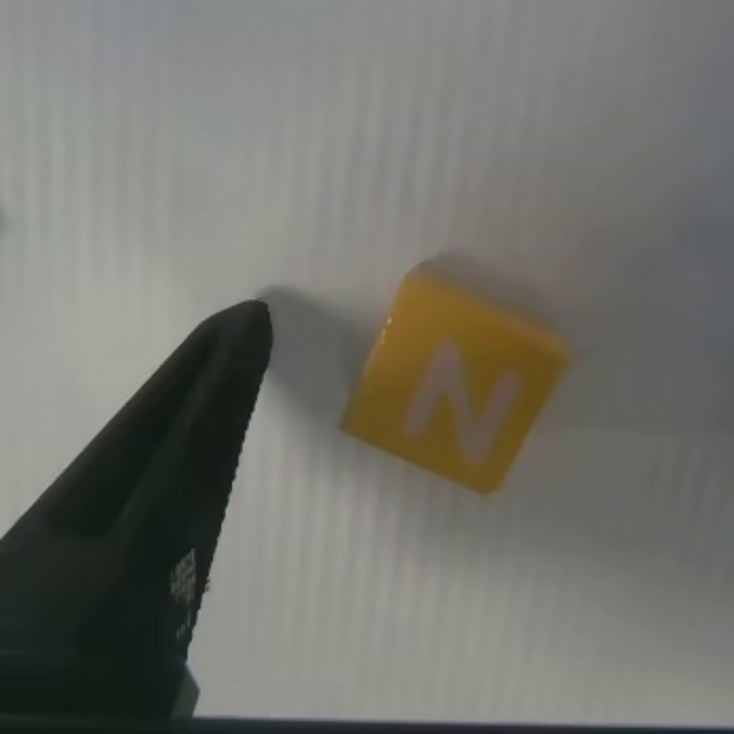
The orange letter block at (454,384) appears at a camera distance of 11.3 cm.
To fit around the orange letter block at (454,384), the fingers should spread 2.9 cm.
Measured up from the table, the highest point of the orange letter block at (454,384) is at 1.5 cm.
